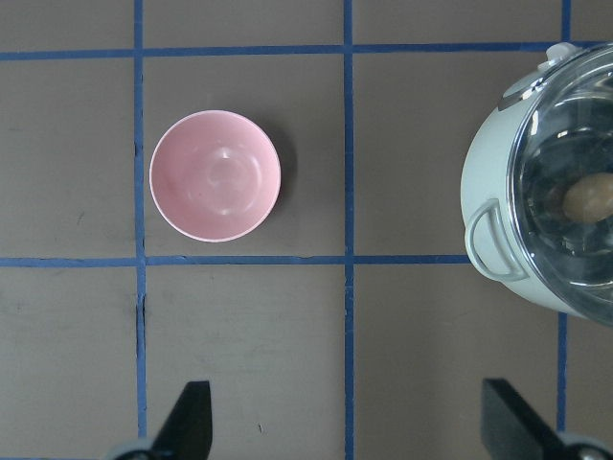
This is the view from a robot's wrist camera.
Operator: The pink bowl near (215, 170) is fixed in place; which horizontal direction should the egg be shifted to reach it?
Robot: left
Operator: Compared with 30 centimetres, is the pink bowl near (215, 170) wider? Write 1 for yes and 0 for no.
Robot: 0
